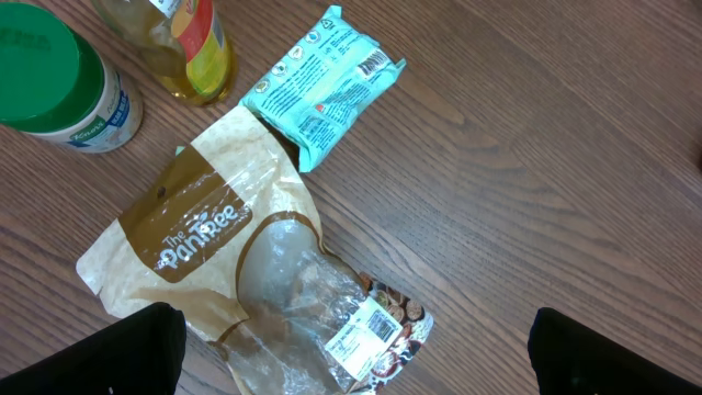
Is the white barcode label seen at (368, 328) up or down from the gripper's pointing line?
down
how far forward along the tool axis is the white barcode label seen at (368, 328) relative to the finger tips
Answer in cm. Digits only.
11.7
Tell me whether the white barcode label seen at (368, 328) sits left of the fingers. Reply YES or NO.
NO
